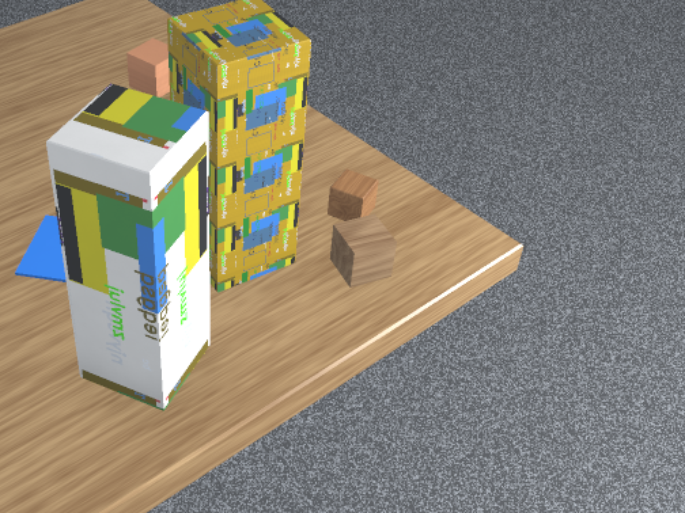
Of the box at x=246, y=129 and the spot at pixel x=570, y=122, the one nearer the lens is the box at x=246, y=129.
From the viewpoint of this photo, the cube at x=362, y=250 is 0.714 m away.
The spot at pixel x=325, y=10 lies at roughly 2.319 m from the camera.
From the viewpoint of this photo, the spot at pixel x=271, y=209 is 0.695 m away.
Ranking the spot at pixel x=472, y=444 and the spot at pixel x=121, y=331 by depth, the farther comes out as the spot at pixel x=472, y=444.
The distance from the camera to the spot at pixel x=131, y=299 is 0.569 m.
The spot at pixel x=292, y=61 lies at roughly 0.621 m from the camera.
